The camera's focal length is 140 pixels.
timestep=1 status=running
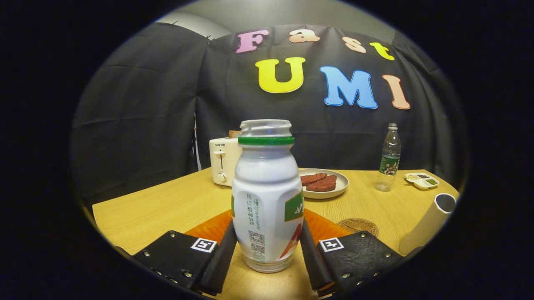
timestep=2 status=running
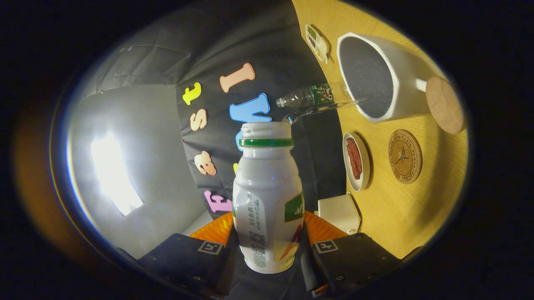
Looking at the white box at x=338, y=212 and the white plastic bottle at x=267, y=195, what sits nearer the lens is the white plastic bottle.
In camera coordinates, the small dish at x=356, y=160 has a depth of 0.293 metres.
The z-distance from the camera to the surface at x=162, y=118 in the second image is 1.165 metres.
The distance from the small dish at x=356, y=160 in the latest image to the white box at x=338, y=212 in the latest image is 0.176 metres.
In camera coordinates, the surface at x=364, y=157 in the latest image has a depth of 0.233 metres.
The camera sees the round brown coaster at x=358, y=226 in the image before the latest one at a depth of 0.149 metres.
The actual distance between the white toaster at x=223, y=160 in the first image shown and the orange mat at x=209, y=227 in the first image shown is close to 0.257 metres.
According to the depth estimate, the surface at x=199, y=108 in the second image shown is 0.970 metres from the camera.
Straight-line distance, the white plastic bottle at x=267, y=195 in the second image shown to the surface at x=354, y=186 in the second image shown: 0.338 metres.
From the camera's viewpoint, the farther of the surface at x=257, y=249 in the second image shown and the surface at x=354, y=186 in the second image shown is the surface at x=354, y=186 in the second image shown.
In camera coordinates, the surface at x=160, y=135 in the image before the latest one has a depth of 0.562 metres.
